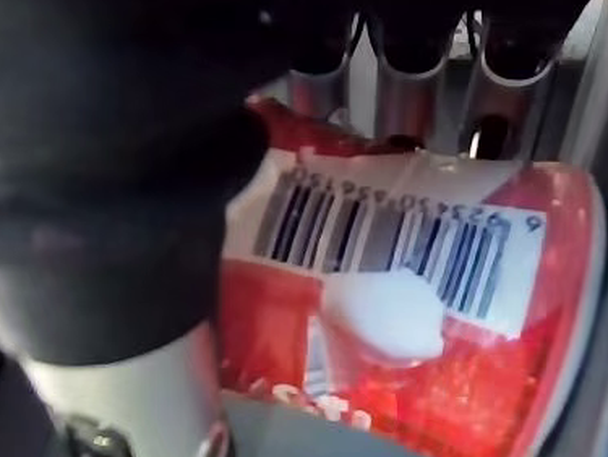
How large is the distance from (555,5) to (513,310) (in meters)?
0.06

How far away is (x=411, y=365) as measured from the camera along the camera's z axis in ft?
0.29

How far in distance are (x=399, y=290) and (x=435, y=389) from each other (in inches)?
0.74

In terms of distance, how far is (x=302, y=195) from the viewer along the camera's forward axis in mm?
96

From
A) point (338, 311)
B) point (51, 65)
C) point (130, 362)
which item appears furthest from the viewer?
point (338, 311)

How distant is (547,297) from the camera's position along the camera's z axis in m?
0.08

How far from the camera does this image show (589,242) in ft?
0.27

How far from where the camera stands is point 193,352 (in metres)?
0.07

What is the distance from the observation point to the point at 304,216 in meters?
0.10

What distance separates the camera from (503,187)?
89 mm

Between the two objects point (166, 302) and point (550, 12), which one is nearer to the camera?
point (166, 302)

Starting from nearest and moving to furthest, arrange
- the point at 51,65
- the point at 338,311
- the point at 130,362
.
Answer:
the point at 51,65 → the point at 130,362 → the point at 338,311

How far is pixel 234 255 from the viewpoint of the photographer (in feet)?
0.31

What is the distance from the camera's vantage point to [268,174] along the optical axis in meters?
0.10

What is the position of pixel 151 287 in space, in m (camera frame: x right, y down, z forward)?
(-0.020, 0.008, 0.064)

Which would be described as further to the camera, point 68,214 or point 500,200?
point 500,200

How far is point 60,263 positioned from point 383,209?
5.4 cm

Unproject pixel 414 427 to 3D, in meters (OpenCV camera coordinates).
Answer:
(0.020, 0.036, 0.087)

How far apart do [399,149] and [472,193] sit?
0.02 metres

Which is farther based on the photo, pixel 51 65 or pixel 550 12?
pixel 550 12

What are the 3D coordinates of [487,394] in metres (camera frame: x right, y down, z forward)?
(0.032, 0.029, 0.082)

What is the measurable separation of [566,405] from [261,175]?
0.07m
